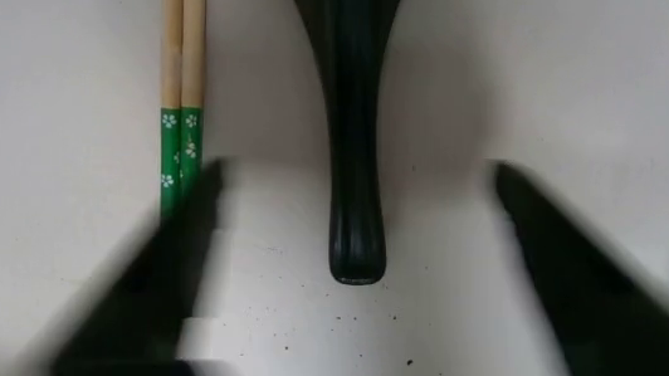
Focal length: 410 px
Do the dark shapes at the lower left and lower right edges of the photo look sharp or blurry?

Blurry

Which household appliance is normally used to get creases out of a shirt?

An iron

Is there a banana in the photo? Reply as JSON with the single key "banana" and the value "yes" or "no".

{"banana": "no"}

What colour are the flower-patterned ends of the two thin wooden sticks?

Green

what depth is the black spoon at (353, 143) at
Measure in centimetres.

12.9

